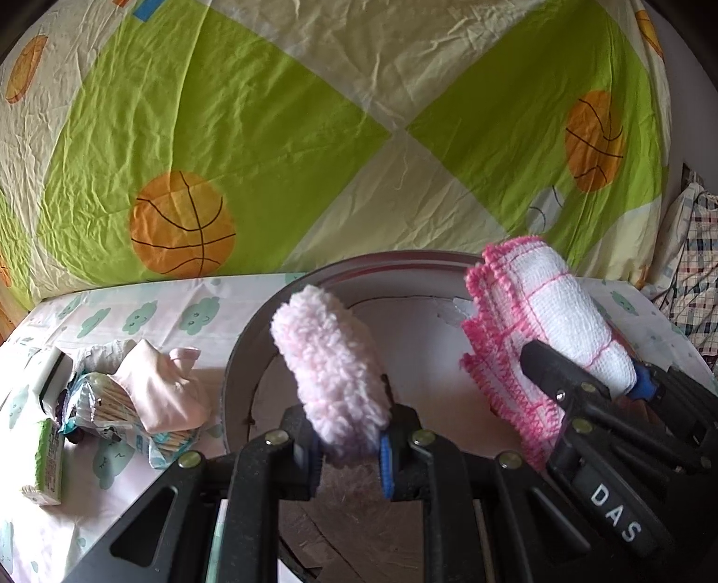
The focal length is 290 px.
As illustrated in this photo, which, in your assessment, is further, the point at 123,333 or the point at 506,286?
the point at 123,333

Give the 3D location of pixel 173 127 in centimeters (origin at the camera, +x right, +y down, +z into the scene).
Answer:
(-18.3, -17.0, 20.8)

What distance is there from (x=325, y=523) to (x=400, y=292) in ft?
0.677

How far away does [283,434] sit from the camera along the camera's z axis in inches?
2.99

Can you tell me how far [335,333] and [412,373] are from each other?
5.27 inches

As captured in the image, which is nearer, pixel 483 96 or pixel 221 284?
pixel 483 96

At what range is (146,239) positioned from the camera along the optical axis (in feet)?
0.903

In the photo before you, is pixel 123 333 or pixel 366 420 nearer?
pixel 366 420

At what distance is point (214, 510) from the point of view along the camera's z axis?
56mm

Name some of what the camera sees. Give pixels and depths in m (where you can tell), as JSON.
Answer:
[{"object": "fluffy pink cloth roll", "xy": [328, 365], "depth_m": 0.086}, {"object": "green-and-white tissue pack", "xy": [47, 464]}, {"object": "pale pink garment", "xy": [164, 393], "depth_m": 0.135}, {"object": "round metal basin", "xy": [246, 346], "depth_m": 0.150}]

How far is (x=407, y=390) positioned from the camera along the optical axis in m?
0.193

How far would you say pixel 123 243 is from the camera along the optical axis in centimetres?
27.2

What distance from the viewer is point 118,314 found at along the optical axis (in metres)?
0.279

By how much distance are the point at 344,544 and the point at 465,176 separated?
353 millimetres

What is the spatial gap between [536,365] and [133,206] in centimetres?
39.5

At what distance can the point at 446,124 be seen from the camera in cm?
25.6

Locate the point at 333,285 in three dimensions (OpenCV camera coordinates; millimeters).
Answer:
(-20, -5, 230)

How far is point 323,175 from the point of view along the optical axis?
10.85 inches
